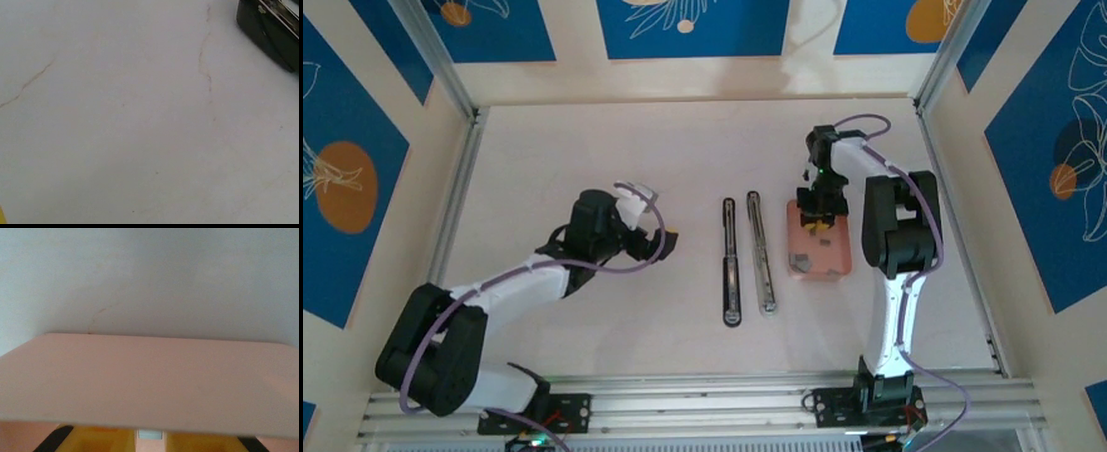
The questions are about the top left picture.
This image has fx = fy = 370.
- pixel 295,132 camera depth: 23 cm
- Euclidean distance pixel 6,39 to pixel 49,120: 7 cm
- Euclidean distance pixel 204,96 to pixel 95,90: 7 cm
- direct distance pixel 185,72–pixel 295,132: 8 cm
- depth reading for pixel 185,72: 25 cm
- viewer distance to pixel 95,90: 24 cm
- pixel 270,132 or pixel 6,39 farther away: pixel 6,39
